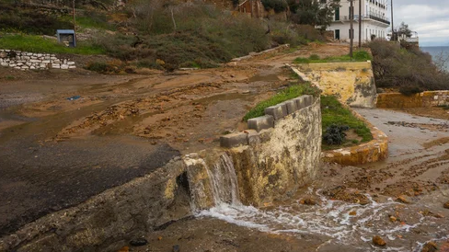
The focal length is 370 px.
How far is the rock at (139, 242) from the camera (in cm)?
388.7
